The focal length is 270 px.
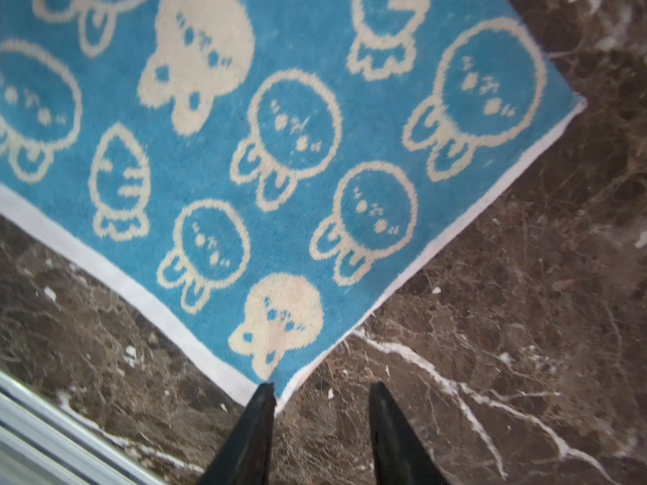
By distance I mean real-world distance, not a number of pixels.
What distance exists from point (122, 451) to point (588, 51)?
39.3cm

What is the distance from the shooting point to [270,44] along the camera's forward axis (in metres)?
0.135

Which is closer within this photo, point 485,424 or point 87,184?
point 87,184

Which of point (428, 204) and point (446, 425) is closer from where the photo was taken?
point (428, 204)

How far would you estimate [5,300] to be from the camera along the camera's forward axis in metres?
0.186

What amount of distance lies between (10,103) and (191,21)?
0.110 meters

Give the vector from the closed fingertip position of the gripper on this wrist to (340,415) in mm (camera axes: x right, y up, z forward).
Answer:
(15, -68, 104)

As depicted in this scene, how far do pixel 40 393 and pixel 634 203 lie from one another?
0.415 m

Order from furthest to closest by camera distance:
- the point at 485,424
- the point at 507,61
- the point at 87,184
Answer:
the point at 485,424 > the point at 87,184 > the point at 507,61

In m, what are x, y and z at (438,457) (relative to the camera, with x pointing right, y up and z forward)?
(0.086, -0.151, 0.204)

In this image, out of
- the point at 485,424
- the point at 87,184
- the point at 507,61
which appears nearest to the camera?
the point at 507,61

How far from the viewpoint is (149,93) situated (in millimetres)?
144

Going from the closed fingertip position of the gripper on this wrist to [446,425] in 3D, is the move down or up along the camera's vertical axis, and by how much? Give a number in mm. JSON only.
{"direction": "down", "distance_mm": 73}

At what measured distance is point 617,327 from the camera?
0.172 m

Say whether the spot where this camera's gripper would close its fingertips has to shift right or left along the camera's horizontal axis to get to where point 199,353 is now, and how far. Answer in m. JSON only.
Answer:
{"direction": "left", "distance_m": 0.079}

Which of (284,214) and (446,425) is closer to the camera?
(284,214)

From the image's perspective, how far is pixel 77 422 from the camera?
21.1 cm

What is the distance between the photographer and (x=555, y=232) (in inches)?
6.27

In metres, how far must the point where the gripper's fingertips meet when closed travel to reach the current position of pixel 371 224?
0.090

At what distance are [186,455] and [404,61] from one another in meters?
0.297

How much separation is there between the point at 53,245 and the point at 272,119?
0.155 metres

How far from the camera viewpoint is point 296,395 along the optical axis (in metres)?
0.195

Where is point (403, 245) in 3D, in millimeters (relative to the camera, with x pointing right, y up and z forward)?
(46, -2, 158)

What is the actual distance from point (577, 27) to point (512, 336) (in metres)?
0.161

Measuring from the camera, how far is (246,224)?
156mm

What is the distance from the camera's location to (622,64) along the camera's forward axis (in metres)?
0.137

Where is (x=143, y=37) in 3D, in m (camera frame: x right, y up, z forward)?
(-0.092, 0.098, 0.137)
